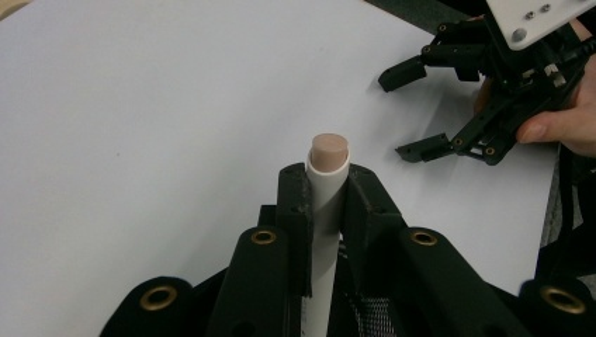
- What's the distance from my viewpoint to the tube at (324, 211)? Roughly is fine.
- Approximately 0.10 m.
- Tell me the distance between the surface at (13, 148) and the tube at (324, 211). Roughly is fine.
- Around 0.27 m.
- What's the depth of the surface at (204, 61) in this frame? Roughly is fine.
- Maybe 0.29 m.
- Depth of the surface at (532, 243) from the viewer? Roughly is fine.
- That's 0.25 m.
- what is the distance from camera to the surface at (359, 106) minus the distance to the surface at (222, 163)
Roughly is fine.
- Estimated 0.04 m.
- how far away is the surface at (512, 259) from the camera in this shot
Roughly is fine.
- Close to 0.24 m.
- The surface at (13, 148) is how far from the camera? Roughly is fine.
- Around 0.23 m.
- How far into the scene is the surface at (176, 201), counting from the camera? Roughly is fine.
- About 0.23 m.
